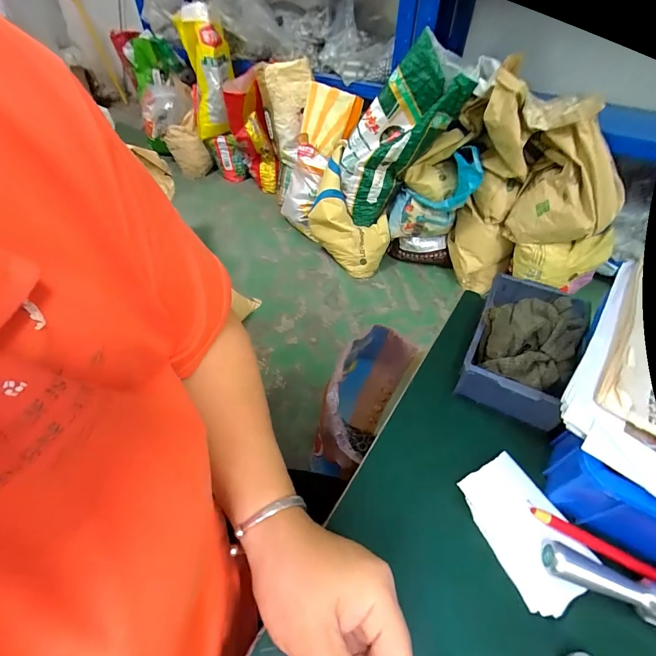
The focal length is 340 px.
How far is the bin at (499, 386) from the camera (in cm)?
34.2
